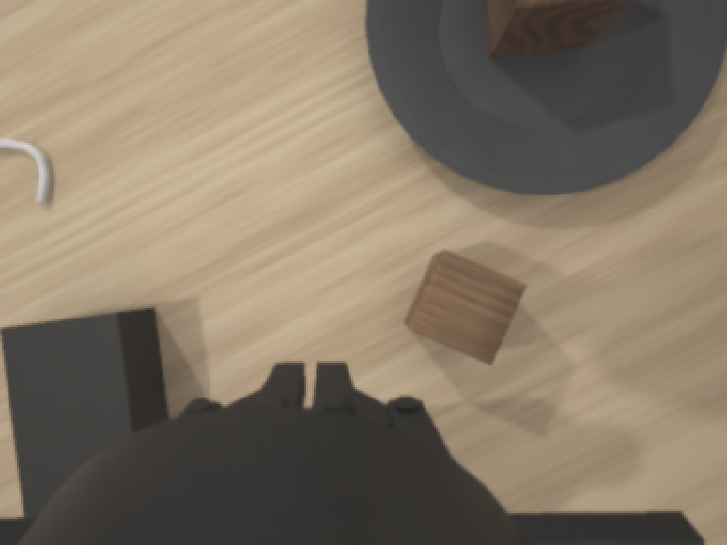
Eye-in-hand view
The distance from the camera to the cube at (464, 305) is twenty-three centimetres.
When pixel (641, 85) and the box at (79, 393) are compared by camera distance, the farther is pixel (641, 85).
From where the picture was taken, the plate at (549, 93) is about twenty-seven centimetres away.
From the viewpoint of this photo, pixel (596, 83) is twenty-seven centimetres away.
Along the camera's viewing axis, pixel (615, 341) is twenty-seven centimetres out.
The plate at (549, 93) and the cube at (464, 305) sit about thirteen centimetres from each other.
